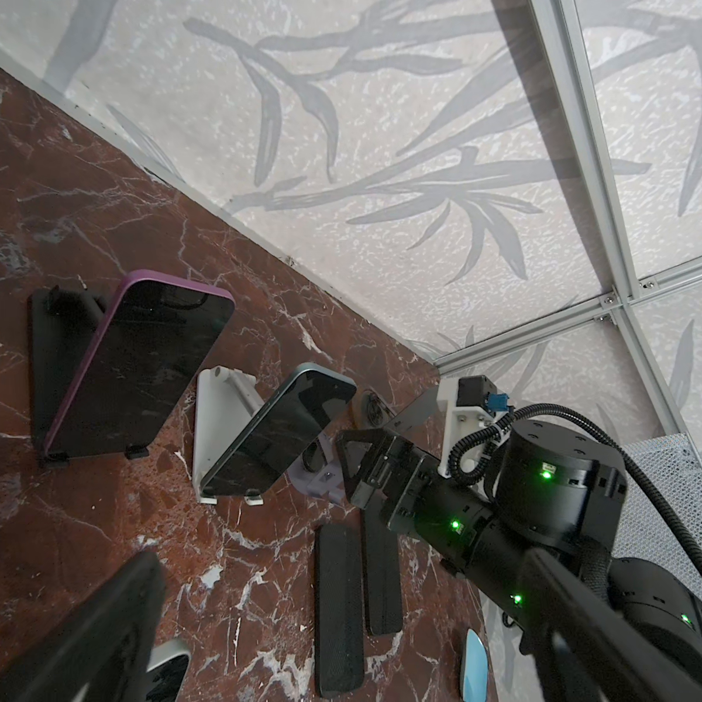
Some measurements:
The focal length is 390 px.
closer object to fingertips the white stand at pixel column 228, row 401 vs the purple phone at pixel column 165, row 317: purple phone
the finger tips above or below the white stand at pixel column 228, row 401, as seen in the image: below
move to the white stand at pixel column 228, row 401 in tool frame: left by 11.0 cm, down by 13.5 cm, forward by 27.6 cm
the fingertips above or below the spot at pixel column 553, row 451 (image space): below
